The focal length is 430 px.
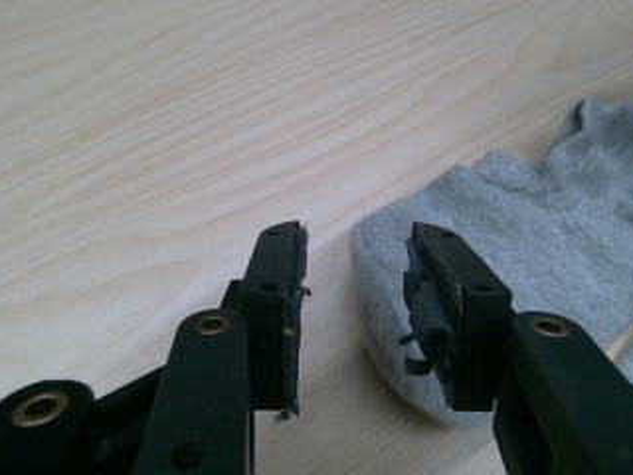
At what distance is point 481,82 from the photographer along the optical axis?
21.2 cm

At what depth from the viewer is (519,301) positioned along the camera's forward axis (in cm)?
14.2

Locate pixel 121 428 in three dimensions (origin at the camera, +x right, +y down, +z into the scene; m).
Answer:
(-0.027, 0.027, 0.060)

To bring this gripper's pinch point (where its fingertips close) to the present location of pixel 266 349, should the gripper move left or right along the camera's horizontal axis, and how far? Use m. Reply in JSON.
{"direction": "left", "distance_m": 0.019}

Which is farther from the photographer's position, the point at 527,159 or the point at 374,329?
the point at 527,159

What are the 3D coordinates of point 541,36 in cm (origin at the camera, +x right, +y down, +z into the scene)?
(12.4, -11.1, 23.4)

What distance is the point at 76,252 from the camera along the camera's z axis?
0.153m

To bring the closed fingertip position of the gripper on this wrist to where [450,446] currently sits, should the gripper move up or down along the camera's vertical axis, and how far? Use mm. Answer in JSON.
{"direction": "down", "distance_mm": 53}

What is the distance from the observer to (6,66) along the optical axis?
0.204m

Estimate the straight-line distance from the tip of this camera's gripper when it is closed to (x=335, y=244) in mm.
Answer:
46

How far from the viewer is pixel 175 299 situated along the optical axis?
145 millimetres

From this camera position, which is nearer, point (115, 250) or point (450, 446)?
point (450, 446)

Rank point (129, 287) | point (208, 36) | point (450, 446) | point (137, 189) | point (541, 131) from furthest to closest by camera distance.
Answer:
point (208, 36)
point (541, 131)
point (137, 189)
point (129, 287)
point (450, 446)

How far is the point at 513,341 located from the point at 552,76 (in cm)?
20.0

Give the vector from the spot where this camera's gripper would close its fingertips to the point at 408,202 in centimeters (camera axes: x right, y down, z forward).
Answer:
(2.6, -2.1, 5.6)

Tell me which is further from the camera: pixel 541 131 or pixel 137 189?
pixel 541 131

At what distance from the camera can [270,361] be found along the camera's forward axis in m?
0.068

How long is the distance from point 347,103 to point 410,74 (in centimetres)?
4.0

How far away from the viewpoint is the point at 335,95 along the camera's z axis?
0.202 m

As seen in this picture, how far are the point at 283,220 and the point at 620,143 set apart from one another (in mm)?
141

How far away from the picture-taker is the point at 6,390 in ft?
0.419

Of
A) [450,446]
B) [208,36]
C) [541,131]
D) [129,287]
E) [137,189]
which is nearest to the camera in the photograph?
[450,446]

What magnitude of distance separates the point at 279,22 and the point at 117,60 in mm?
86

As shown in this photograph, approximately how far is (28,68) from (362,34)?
166mm

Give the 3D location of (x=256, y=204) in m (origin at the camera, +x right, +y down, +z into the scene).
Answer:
(-0.023, -0.013, 0.167)

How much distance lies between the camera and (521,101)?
0.205 m

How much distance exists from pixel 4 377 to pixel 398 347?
0.389 feet
